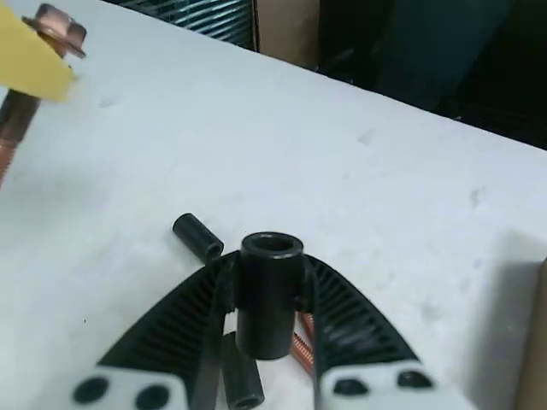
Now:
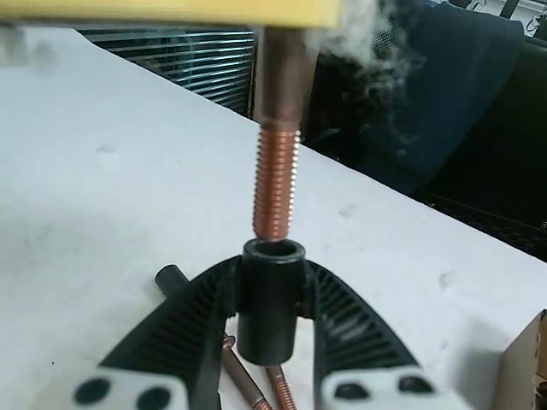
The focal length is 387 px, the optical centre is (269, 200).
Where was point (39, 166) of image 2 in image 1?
[44, 129]
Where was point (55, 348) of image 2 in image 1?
[83, 304]
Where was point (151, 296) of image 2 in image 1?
[171, 248]
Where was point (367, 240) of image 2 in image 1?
[388, 165]
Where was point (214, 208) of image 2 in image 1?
[224, 151]
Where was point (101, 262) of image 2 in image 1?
[117, 218]
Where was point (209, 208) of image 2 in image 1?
[220, 152]
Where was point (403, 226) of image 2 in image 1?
[428, 145]
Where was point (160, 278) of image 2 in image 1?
[177, 227]
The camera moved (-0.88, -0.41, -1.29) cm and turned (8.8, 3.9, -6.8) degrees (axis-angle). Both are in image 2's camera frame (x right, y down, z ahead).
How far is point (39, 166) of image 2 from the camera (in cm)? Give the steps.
In image 1: (44, 129)
Lens distortion: small
Corrected for the turn = (44, 129) rotated by (-8.8, -3.9, 6.8) degrees = (20, 159)
Disparity in x = 20 − 39 = -19 px
Pixels from centre = 20 − 269 = -249 px
Depth = (focal length × move right − pixels from centre × move ahead) ÷ disparity = (387 × (-0.88) − (-249) × (-1.29)) ÷ (-19) = (-340.56 − 321.21) ÷ (-19) = -661.77 ÷ (-19) = 34.8 cm
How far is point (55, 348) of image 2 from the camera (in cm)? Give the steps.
In image 1: (83, 304)
Lens distortion: small
Corrected for the turn = (83, 304) rotated by (-8.8, -3.9, 6.8) degrees = (23, 349)
Disparity in x = 23 − 55 = -32 px
Pixels from centre = 23 − 269 = -246 px
Depth = (focal length × move right − pixels from centre × move ahead) ÷ disparity = (387 × (-0.88) − (-246) × (-1.29)) ÷ (-32) = (-340.56 − 317.34) ÷ (-32) = -657.9 ÷ (-32) = 20.6 cm
